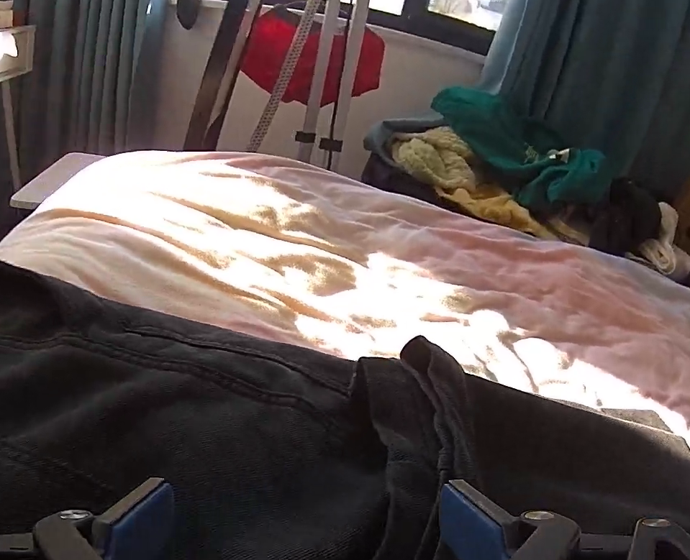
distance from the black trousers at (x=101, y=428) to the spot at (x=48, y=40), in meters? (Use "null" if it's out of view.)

1.82m

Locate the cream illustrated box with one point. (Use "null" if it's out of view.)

null

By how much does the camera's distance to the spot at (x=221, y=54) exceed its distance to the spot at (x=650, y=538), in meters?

0.89m

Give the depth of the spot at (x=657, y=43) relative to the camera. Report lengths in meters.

1.57m

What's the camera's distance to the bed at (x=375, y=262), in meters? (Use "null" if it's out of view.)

0.58m

